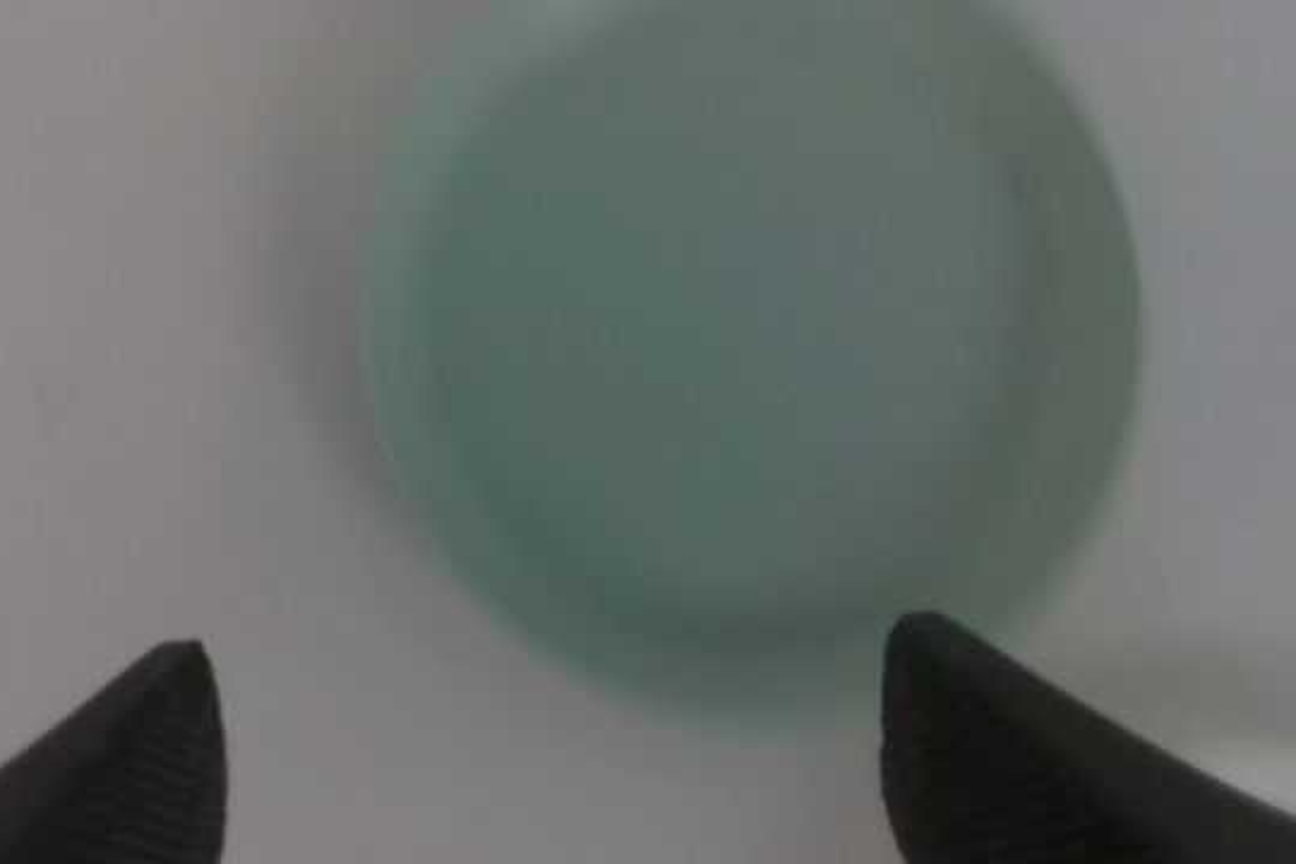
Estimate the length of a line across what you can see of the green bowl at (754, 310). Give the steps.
Physical size: about 19.7 cm
Edges: (368, 355), (1136, 355)
Size in pixels = 1136 - 368 = 768 px
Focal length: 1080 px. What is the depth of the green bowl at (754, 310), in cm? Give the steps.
Distance from the camera = focal length * physical size / size in pixels = 1080 * 19.7 / 768 = 27.7 cm
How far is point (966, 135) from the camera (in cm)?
28.7
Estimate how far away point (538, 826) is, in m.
0.265
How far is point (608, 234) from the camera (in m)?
0.283
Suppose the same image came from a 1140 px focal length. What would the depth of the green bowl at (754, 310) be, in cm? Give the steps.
Distance from the camera = focal length * physical size / size in pixels = 1140 * 19.7 / 768 = 29.2 cm
